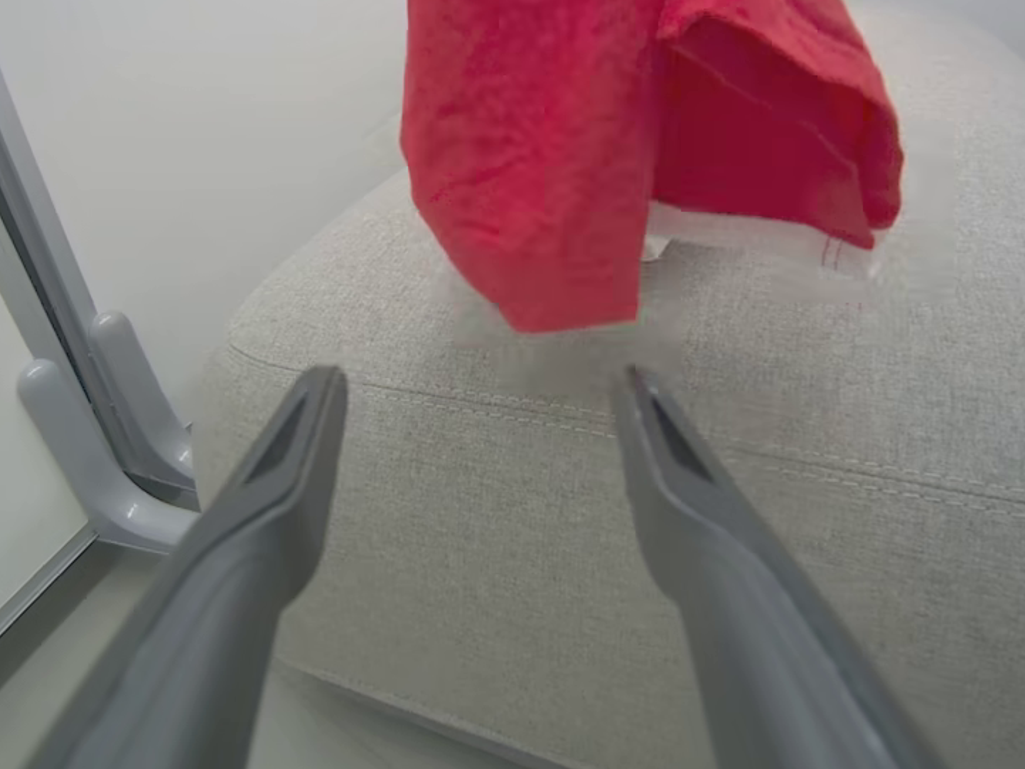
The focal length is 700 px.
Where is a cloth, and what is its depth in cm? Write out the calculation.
Location: (641, 70)
Edges: (405, 89), (883, 89)
Span in pixels = 883 - 405 = 478 px
True span: about 13.7 cm
Distance from the camera = focal length * true span / span in pixels = 700 * 13.7 / 478 = 20.1 cm
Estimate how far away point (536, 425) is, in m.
0.30
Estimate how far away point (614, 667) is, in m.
0.31
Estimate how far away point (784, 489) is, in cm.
26.2
